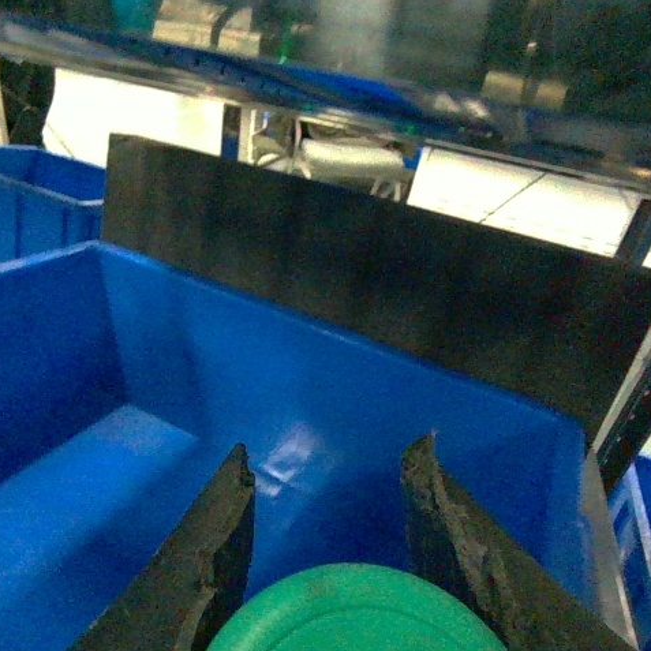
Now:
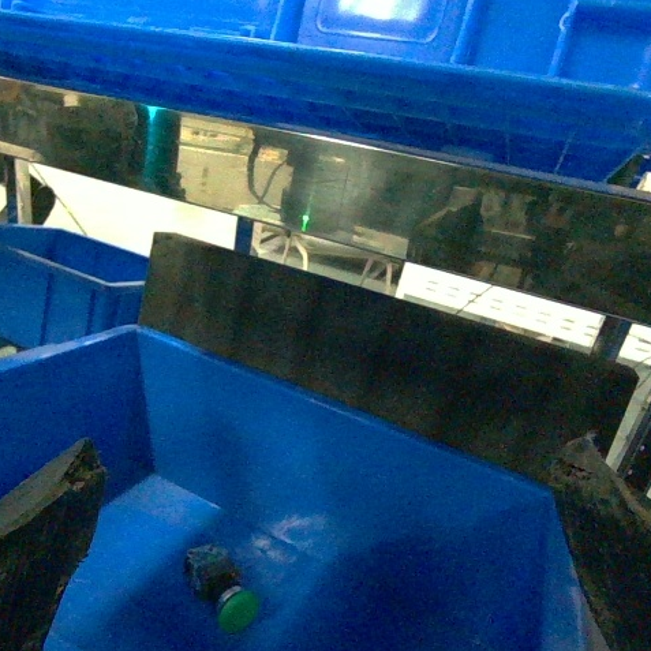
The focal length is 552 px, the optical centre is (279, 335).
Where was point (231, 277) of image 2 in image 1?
[196, 183]
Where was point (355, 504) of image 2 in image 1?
[341, 432]
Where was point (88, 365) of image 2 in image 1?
[41, 286]
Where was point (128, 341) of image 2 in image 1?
[87, 259]
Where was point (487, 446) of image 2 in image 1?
[488, 367]
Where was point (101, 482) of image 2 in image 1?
on the gripper
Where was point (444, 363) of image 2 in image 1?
[439, 272]
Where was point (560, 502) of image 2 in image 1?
on the gripper
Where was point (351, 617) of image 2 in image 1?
[336, 552]
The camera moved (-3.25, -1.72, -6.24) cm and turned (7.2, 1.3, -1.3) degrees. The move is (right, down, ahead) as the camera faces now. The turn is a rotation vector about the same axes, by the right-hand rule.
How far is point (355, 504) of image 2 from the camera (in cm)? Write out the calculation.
In image 1: (341, 432)
Lens distortion: small
Without the rotation = (341, 432) rotated by (-7.2, -1.3, 1.3) degrees = (327, 507)
Parallax in x = 327 − 355 = -28 px
Pixels from centre = 327 − 279 = 48 px
Depth = (focal length × move right − pixels from centre × move ahead) / parallax = (552 × (-3.25) − 48 × (-6.24)) / (-28) = (-1794 − (-299.52)) / (-28) = -1494.48 / (-28) = 53.4 cm
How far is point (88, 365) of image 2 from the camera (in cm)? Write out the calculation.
In image 1: (41, 286)
Lens distortion: small
Without the rotation = (41, 286) rotated by (-7.2, -1.3, 1.3) degrees = (27, 350)
Parallax in x = 27 − 88 = -61 px
Pixels from centre = 27 − 279 = -252 px
Depth = (focal length × move right − pixels from centre × move ahead) / parallax = (552 × (-3.25) − (-252) × (-6.24)) / (-61) = (-1794 − 1572.48) / (-61) = -3366.48 / (-61) = 55.2 cm
